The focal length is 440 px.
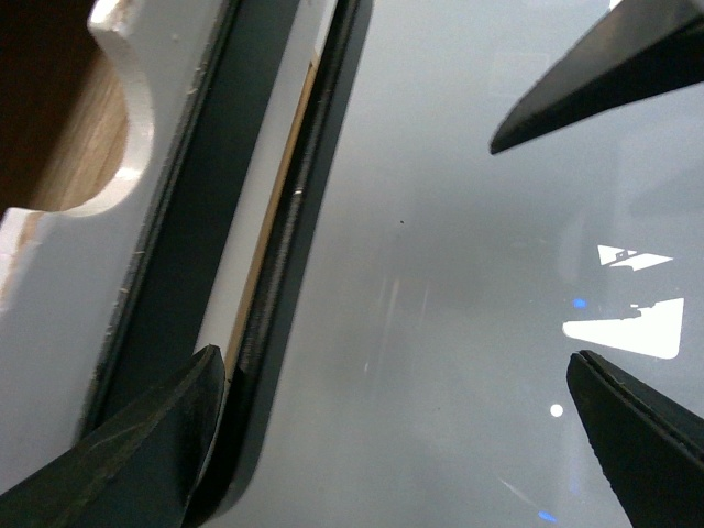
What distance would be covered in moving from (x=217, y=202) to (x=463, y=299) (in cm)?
19.5

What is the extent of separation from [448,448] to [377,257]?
4.79 inches

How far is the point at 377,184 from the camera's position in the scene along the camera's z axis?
0.997 ft

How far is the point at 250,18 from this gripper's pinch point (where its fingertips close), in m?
0.088

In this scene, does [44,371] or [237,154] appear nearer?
[44,371]

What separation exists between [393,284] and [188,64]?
0.673 ft

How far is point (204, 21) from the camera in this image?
94mm

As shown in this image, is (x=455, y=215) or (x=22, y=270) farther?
(x=455, y=215)

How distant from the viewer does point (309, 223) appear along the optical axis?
103 mm

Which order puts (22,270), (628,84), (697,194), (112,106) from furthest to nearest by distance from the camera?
(697,194) > (112,106) > (628,84) > (22,270)

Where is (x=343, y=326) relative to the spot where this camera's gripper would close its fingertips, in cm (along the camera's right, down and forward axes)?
(-1.4, 1.4, 17.8)

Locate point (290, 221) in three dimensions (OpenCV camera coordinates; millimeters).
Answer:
(-13, -11, 97)

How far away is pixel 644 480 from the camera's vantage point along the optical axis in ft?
0.256

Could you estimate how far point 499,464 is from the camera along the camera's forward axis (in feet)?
0.777

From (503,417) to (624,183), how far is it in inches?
6.25

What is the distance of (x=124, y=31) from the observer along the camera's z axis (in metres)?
0.079

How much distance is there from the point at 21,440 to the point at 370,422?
20.5cm

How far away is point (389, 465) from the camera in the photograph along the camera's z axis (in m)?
0.250

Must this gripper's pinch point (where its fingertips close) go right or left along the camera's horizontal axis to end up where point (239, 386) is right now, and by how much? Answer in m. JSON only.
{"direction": "left", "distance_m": 0.032}

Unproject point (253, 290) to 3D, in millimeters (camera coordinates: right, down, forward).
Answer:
(-22, 5, 98)

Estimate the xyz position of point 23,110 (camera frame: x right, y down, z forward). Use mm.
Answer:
(-148, -72, 196)

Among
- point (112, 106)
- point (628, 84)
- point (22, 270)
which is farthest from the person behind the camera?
point (112, 106)

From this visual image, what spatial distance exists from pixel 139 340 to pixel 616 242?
26.1 cm

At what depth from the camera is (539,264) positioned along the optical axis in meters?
0.263

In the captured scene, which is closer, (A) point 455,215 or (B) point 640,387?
(B) point 640,387

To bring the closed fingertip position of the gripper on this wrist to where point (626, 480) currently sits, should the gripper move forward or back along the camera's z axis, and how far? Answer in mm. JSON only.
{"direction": "back", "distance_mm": 19}

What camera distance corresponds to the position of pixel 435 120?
0.309 meters
